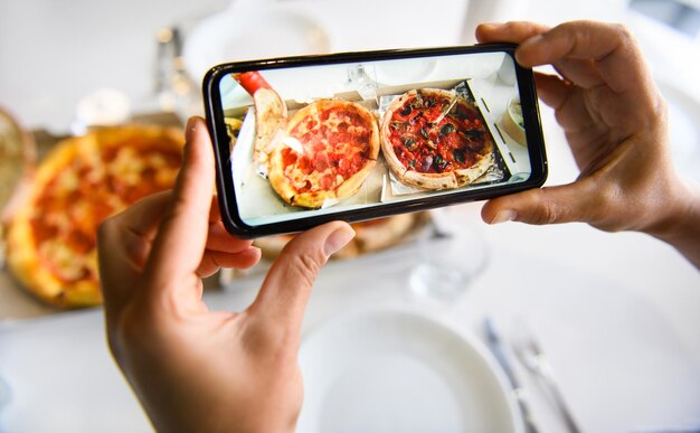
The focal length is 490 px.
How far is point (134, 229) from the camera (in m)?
0.37
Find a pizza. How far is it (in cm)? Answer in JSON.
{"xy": [85, 205], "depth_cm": 60.9}
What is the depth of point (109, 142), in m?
0.62
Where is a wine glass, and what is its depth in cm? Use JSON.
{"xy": [447, 259], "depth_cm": 55.4}
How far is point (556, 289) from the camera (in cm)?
53.8
